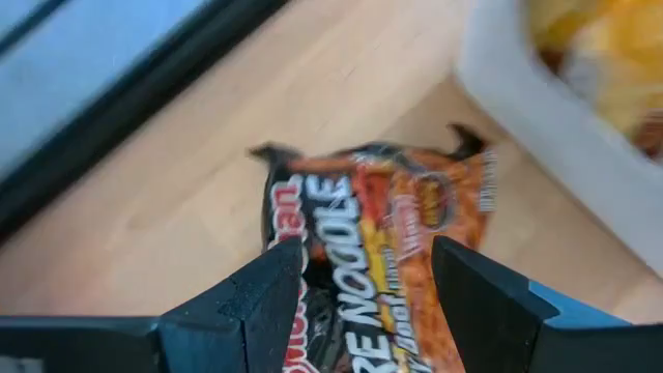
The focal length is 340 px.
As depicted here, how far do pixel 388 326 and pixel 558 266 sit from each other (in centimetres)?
9.7

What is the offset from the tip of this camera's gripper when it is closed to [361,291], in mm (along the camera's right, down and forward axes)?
(1, 24, 35)

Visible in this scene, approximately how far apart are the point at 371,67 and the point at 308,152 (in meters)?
0.062

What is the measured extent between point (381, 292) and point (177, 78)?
172 mm

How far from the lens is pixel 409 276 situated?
14.6 centimetres

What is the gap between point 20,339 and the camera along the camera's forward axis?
0.036m

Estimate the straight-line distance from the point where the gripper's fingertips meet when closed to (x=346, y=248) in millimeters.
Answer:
38

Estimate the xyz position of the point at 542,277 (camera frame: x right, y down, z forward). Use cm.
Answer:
(10.6, 4.4, 16.9)

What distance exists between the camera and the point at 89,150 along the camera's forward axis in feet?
0.645

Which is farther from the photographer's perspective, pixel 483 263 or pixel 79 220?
pixel 79 220

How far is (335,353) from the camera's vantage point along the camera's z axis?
145mm

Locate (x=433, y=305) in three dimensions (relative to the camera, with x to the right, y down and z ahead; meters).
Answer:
(0.043, 0.050, 0.145)

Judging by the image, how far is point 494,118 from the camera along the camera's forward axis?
18.0cm

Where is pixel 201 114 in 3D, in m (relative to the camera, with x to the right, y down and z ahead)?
(-0.079, -0.045, 0.198)

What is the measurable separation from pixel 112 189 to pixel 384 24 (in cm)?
18.7

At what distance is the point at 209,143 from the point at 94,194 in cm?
7.4

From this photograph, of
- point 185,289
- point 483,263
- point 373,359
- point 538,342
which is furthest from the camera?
point 185,289

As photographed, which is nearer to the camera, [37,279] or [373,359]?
[373,359]

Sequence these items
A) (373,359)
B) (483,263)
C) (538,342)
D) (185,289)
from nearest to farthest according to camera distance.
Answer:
(538,342) < (483,263) < (373,359) < (185,289)

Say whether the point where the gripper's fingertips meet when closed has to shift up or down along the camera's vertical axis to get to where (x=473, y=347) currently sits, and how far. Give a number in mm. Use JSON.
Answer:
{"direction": "down", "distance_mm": 19}

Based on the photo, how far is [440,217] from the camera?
155 millimetres

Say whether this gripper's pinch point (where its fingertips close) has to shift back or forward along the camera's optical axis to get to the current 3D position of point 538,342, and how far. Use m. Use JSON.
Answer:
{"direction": "back", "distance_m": 0.052}

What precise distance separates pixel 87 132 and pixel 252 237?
12.3cm

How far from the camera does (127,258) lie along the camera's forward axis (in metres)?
0.186

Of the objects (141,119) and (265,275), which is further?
(141,119)

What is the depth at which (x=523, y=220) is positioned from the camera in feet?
0.572

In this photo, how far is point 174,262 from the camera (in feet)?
0.602
